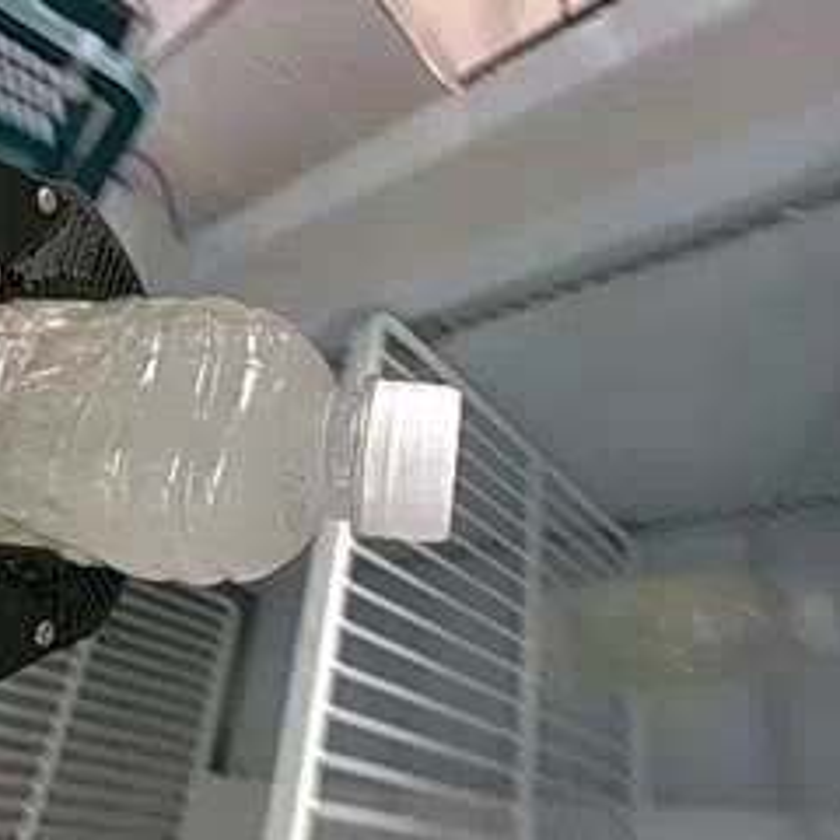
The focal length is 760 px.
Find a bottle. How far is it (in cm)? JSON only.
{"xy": [138, 432], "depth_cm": 14.3}
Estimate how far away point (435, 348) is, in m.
0.411
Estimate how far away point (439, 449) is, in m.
0.153
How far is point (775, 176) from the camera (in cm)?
29.2
